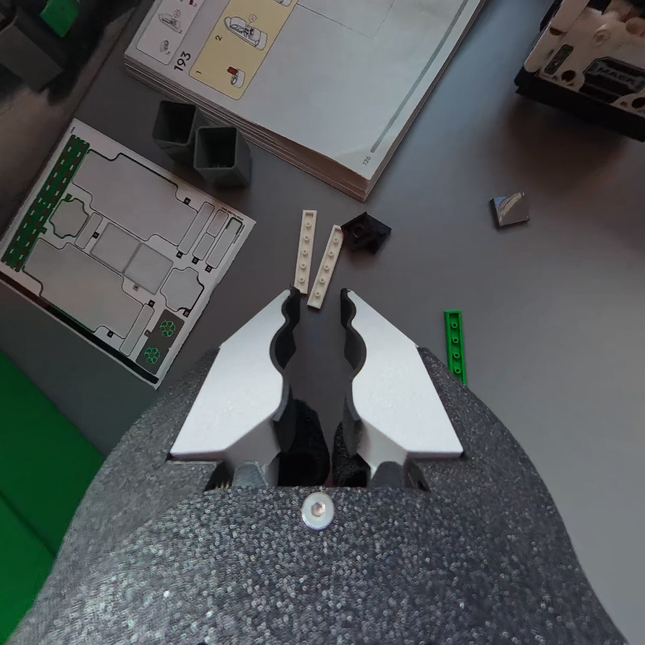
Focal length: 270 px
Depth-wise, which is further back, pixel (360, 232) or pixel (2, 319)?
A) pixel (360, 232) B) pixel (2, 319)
B)
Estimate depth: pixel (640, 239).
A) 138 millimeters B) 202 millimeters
A)
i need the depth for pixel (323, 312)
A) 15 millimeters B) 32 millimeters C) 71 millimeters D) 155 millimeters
D)
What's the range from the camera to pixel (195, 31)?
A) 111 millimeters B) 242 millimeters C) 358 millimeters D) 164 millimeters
D)
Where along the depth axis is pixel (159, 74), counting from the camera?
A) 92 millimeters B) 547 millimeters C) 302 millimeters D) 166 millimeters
D)
